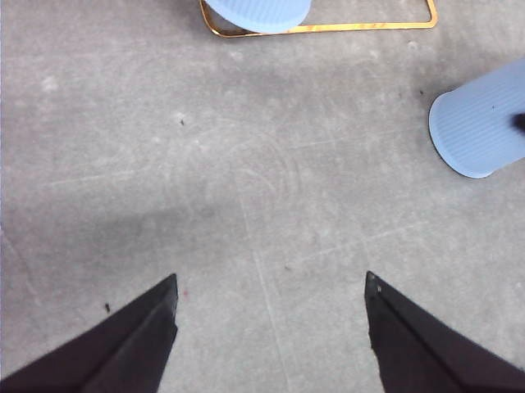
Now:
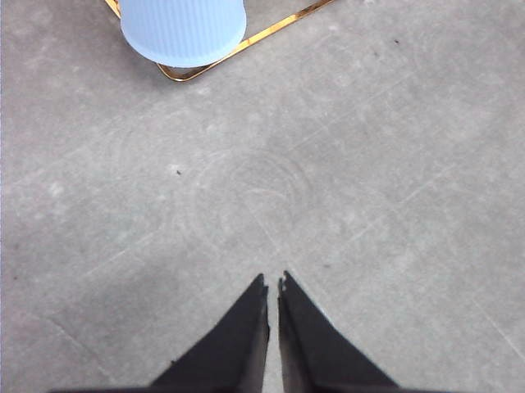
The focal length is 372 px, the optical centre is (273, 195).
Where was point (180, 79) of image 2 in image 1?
[217, 32]
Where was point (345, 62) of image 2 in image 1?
[372, 90]
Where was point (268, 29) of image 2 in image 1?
[316, 26]
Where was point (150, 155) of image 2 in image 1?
[160, 93]
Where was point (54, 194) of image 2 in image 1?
[46, 88]
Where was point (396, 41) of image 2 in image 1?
[421, 92]
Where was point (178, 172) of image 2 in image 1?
[182, 122]
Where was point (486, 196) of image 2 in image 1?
[442, 260]
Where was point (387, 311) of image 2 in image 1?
[324, 330]
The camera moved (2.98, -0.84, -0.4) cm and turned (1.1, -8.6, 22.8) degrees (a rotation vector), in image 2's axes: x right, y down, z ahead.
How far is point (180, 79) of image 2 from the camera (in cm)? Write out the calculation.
In image 1: (217, 32)
Lens distortion: small
With the camera's turn undone = (217, 32) rotated by (-1.1, 8.6, -22.8) degrees = (217, 66)
Disparity in x = 217 - 180 = 37 px
Pixels from centre = 217 - 273 = -56 px
Depth = (focal length · move right - pixels from centre · move ahead) / disparity = (372 · 2.98 - (-56) · (-0.4)) / 37 = (1108.56 - 22.4) / 37 = 1086.16 / 37 = 29.4 cm
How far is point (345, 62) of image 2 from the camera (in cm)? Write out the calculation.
In image 1: (372, 90)
Lens distortion: small
With the camera's turn undone = (372, 90) rotated by (-1.1, 8.6, -22.8) degrees = (382, 51)
Disparity in x = 382 - 345 = 37 px
Pixels from centre = 382 - 273 = 109 px
Depth = (focal length · move right - pixels from centre · move ahead) / disparity = (372 · 2.98 - 109 · (-0.4)) / 37 = (1108.56 - (-43.6)) / 37 = 1152.16 / 37 = 31.1 cm
